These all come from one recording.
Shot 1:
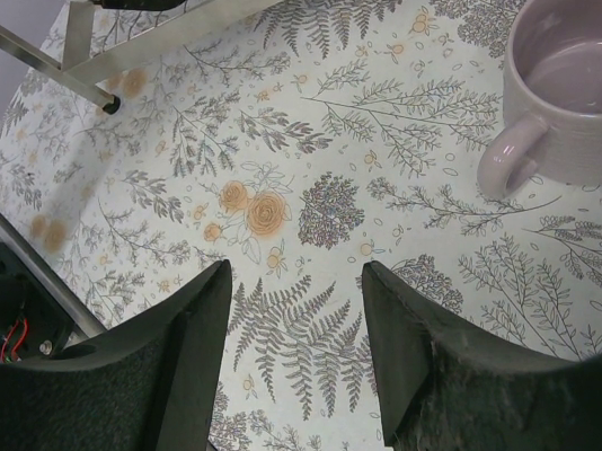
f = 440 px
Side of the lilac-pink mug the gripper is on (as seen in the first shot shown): left
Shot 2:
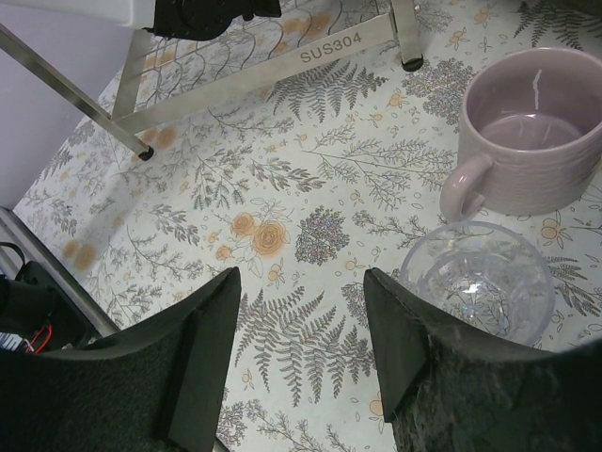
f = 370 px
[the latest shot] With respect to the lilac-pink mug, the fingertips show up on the left side of the frame.
